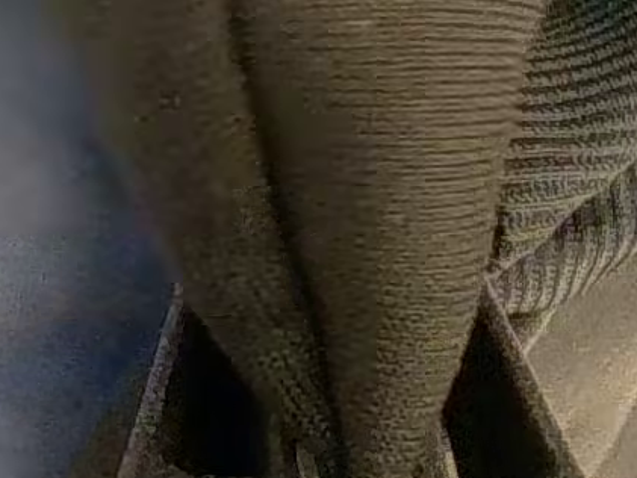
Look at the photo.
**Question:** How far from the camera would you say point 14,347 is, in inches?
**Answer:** 6

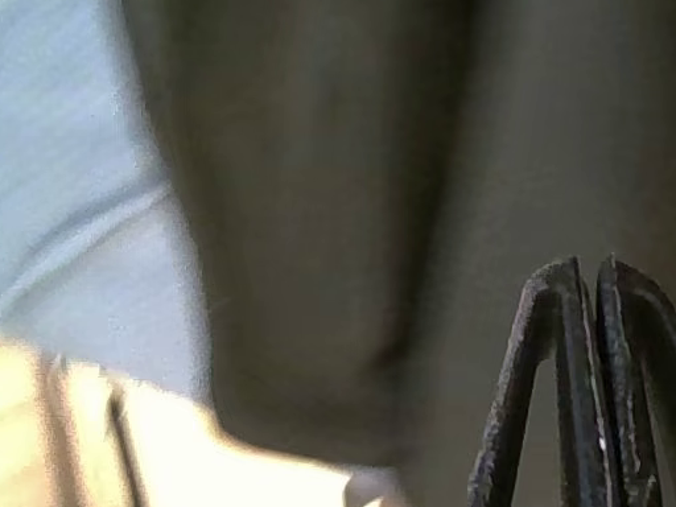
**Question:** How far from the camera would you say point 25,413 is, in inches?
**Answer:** 75

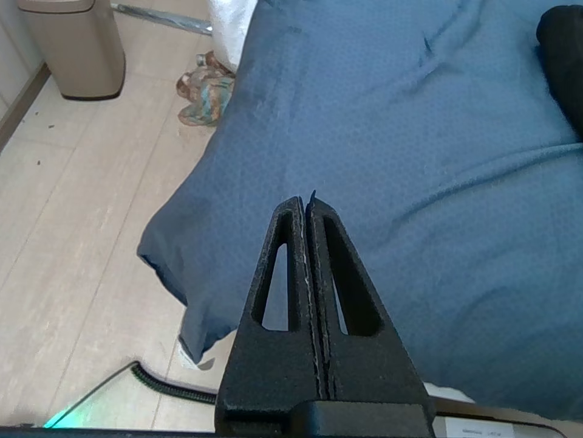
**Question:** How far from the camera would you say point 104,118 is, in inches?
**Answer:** 54

